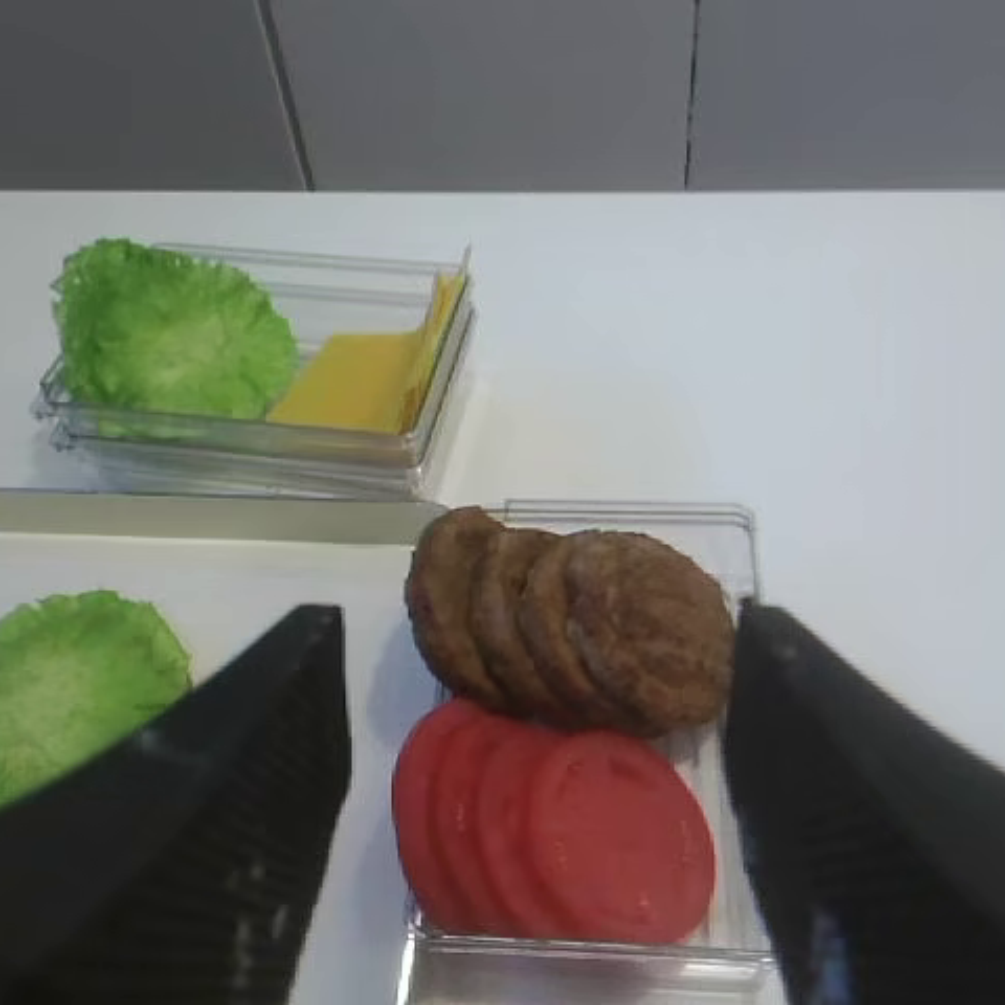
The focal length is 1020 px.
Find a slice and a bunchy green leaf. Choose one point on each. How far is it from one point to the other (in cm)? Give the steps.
Slice: at (620, 836), depth ≈ 38.2 cm
Bunchy green leaf: at (70, 671), depth ≈ 45.4 cm
Offset in the image plane ≈ 24.2 cm
Depth offset = 45.4 − 38.2 = 7.2 cm
Straight-line distance = √(offset in the image plane² + depth offset²) = √(24.2² + 7.2²) = 25.2 cm
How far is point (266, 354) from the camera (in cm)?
57.4
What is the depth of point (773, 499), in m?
0.535
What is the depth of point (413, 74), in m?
1.291
